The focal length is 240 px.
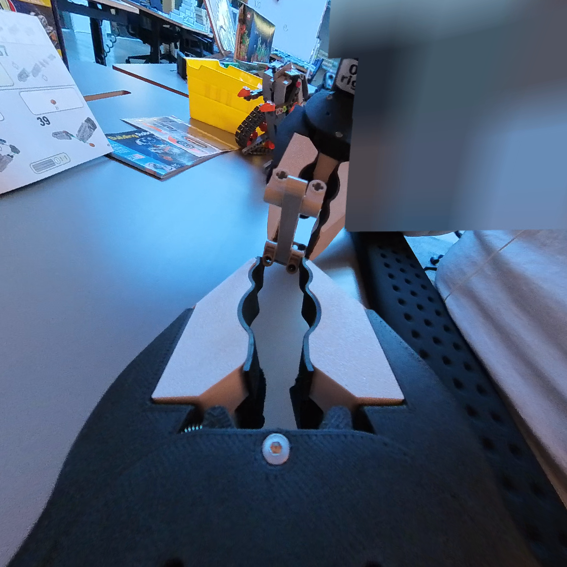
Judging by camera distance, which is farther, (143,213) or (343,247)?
(343,247)

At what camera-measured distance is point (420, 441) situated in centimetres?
5.5

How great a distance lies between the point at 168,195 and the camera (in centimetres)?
30.3

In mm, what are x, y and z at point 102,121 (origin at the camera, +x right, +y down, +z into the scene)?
(-297, -265, 389)

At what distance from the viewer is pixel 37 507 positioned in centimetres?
10.3

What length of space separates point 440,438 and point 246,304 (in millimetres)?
74

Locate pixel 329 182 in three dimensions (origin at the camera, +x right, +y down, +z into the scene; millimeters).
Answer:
(40, -87, 206)

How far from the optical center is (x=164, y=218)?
0.879ft

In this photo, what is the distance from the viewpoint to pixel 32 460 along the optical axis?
0.112m

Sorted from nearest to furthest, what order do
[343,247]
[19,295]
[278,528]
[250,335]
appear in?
[278,528], [250,335], [19,295], [343,247]

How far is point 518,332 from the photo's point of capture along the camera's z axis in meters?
0.206

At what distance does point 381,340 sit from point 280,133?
184 mm

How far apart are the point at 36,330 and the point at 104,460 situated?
0.153 m

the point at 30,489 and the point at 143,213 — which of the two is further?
the point at 143,213

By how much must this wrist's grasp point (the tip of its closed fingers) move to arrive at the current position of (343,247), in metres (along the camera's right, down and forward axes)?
(0.087, -0.038, 0.195)

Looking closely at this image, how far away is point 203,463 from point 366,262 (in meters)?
0.299

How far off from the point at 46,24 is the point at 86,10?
2.703 meters

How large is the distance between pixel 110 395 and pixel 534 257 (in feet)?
1.005

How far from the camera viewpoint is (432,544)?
3.9 cm

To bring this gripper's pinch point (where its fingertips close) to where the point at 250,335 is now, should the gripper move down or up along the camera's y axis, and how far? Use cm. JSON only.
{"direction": "down", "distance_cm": 3.3}

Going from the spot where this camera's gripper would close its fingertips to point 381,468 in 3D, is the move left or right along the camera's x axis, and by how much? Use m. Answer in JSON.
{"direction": "right", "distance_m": 0.020}

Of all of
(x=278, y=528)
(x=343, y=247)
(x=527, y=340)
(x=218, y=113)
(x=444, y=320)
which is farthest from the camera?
(x=218, y=113)

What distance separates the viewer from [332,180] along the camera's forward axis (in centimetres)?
20.0

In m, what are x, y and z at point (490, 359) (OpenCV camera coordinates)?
(0.190, 0.070, 0.219)

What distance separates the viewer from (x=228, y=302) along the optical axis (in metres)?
0.098

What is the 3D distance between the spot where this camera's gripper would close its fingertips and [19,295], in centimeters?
18.1
